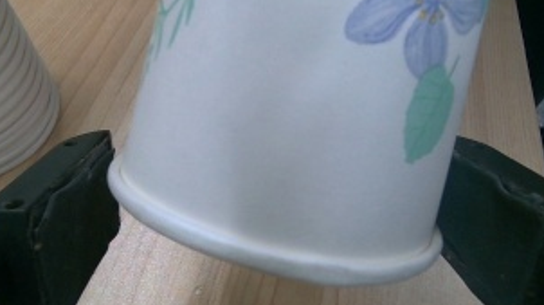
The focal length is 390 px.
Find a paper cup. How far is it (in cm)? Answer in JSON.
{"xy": [280, 165], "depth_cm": 6.2}
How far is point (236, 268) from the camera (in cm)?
14.7
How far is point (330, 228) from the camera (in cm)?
6.4
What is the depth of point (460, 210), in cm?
8.7
